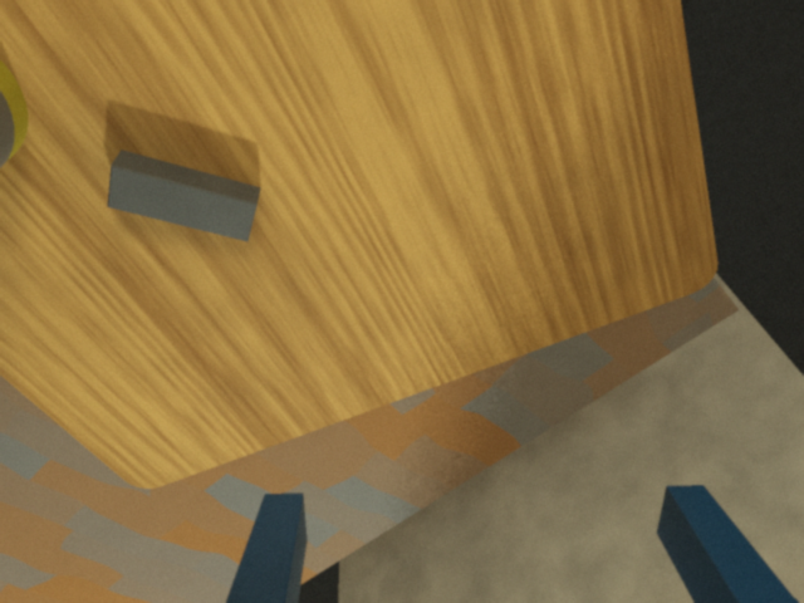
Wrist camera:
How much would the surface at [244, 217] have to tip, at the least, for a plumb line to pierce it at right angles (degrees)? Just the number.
1
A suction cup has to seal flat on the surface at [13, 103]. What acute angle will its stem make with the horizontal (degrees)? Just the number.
0
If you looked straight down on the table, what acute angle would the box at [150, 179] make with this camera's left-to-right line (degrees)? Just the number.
20
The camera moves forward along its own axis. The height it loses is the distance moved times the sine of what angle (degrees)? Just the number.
53
